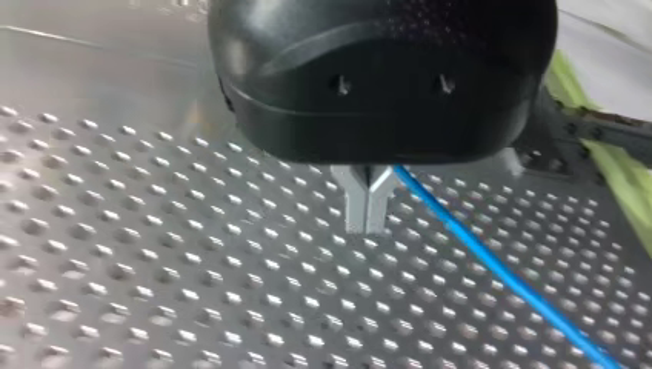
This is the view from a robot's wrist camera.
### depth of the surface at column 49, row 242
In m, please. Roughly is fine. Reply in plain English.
The surface at column 49, row 242 sits 0.22 meters from the camera.

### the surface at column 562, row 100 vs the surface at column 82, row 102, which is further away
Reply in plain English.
Of the surface at column 562, row 100 and the surface at column 82, row 102, the more remote from the camera is the surface at column 562, row 100.

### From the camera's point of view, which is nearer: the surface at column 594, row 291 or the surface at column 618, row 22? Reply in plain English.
Of the surface at column 594, row 291 and the surface at column 618, row 22, nearest the camera position is the surface at column 594, row 291.

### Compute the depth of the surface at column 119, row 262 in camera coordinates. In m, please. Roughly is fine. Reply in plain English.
The camera's distance to the surface at column 119, row 262 comes out to 0.22 meters.

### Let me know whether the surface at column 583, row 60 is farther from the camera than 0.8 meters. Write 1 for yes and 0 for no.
0

